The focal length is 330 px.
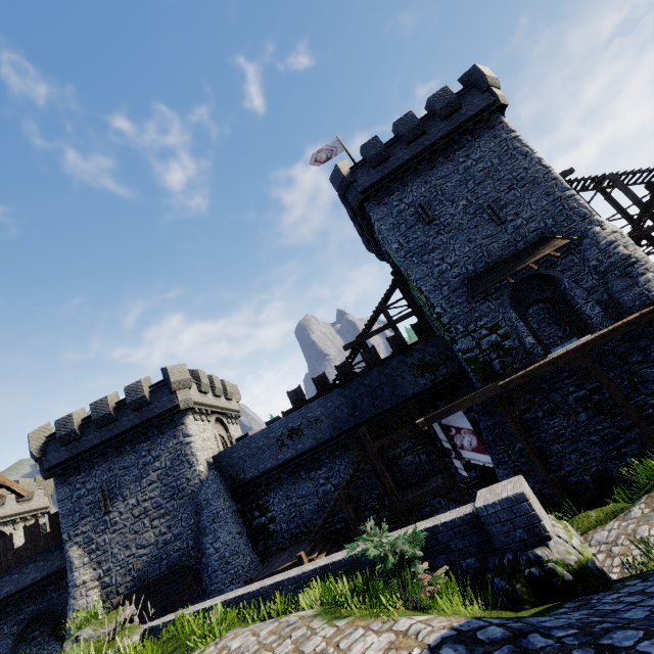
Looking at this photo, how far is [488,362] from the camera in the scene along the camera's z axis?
17.8 meters

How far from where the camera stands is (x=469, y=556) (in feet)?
21.6

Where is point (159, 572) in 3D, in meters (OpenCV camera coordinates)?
(-10.01, 14.73, 19.59)

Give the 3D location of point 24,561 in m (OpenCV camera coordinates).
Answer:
(-21.46, 16.61, 23.16)

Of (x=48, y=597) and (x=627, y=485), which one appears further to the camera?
(x=48, y=597)

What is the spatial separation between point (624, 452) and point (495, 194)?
14.6 metres

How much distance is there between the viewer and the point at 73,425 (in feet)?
72.1

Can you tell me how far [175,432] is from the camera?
22141mm

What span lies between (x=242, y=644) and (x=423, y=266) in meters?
18.5

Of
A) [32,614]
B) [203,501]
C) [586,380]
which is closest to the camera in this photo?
[586,380]

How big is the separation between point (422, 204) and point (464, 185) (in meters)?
2.68

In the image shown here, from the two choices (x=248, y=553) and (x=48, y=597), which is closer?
(x=248, y=553)

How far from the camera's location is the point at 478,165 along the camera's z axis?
20.0 metres

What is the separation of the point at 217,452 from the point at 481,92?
29.9m

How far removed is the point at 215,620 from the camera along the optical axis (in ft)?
23.5

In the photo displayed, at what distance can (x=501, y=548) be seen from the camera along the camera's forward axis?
20.3 feet

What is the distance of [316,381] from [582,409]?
1504cm

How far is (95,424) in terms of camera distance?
22.0 meters

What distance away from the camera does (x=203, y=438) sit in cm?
2309

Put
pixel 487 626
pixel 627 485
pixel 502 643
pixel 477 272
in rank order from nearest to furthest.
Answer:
1. pixel 502 643
2. pixel 487 626
3. pixel 627 485
4. pixel 477 272

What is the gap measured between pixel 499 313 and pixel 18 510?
135ft

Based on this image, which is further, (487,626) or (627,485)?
(627,485)

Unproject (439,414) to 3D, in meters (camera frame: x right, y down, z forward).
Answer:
(5.28, 4.09, 15.30)
